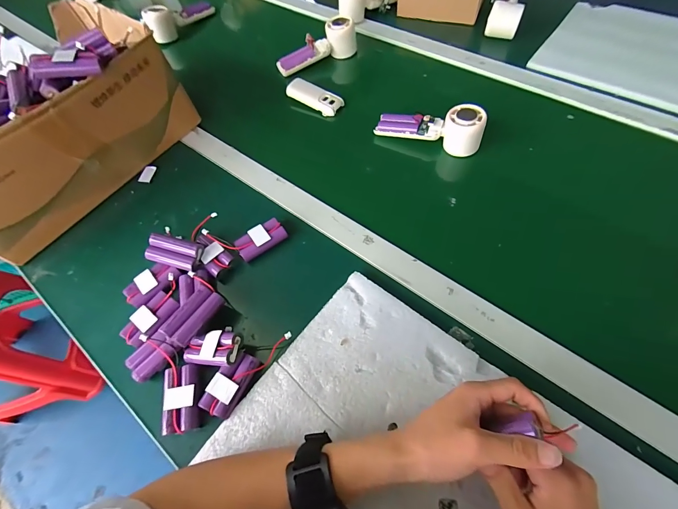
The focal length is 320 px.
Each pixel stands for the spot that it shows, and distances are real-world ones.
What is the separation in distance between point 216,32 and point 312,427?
83.9 cm

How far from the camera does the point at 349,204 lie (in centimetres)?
67.9

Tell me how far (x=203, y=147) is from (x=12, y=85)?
0.221m

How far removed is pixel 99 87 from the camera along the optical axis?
419 millimetres

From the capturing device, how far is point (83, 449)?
1022 mm

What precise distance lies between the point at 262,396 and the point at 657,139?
24.20 inches

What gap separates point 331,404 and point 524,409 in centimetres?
17.5

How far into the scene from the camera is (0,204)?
40.5cm

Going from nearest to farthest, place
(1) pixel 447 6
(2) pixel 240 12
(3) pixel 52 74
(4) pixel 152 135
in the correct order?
(3) pixel 52 74
(4) pixel 152 135
(1) pixel 447 6
(2) pixel 240 12

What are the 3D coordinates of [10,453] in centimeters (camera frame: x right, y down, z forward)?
(-100.6, 61.2, 101.6)

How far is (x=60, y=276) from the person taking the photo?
451 millimetres

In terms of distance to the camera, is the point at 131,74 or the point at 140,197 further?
the point at 140,197

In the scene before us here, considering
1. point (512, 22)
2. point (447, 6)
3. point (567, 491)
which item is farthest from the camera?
point (447, 6)

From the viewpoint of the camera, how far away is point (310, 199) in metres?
0.483

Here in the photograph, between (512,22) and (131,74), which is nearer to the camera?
(131,74)

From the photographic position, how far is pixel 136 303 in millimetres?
404

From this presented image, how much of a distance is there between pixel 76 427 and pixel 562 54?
169.1 cm

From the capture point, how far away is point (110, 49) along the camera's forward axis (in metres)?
0.420

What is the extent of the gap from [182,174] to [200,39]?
433mm

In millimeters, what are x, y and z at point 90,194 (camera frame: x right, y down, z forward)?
(-366, -88, 486)

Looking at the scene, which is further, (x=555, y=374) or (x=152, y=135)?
(x=152, y=135)

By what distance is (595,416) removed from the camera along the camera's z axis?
0.309m

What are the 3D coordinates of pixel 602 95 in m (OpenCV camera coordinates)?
(0.424, -0.256, 0.511)
